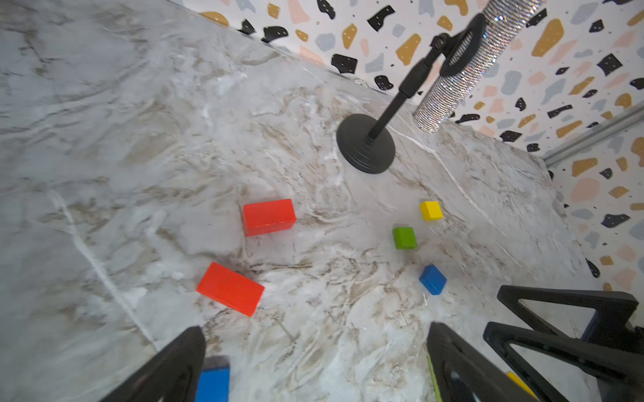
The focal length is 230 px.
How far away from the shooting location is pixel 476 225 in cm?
43.8

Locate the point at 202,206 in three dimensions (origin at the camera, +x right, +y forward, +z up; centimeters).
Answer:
(-14.2, 27.9, 0.6)

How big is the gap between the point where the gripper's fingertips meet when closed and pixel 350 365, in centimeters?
21.5

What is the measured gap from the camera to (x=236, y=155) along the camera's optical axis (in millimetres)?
320

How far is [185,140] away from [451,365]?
0.345m

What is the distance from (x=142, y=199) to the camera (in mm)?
258

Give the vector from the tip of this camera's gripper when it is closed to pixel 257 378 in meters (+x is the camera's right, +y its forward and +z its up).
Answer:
(-0.061, 0.140, -0.110)

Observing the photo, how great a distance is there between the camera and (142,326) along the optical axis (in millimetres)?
219

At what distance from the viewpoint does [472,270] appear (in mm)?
392

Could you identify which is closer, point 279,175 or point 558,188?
point 279,175

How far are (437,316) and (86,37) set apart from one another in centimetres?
61.2

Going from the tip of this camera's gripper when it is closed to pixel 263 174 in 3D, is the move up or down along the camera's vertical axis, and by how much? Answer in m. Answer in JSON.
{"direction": "up", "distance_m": 0.100}

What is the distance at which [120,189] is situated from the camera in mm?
255

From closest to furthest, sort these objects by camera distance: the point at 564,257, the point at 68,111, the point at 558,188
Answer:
the point at 68,111, the point at 564,257, the point at 558,188

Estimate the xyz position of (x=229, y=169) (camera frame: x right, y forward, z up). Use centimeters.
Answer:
(-12.0, 30.9, 5.3)

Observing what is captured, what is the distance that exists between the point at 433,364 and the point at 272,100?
0.389m

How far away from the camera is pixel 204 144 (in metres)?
0.309

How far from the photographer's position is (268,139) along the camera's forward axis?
1.141 ft

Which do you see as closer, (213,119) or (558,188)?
(213,119)

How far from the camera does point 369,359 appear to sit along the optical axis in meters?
0.279

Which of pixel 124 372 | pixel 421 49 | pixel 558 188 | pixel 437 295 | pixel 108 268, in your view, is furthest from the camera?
pixel 558 188

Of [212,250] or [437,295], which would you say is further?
[437,295]

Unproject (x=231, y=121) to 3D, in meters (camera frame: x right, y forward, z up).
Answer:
(-0.129, 0.337, 0.125)

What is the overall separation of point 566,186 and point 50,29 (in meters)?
1.110

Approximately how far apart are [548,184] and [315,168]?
2.157ft

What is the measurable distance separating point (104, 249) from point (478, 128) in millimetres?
786

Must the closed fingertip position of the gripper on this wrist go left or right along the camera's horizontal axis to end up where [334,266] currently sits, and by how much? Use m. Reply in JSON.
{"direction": "right", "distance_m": 0.023}
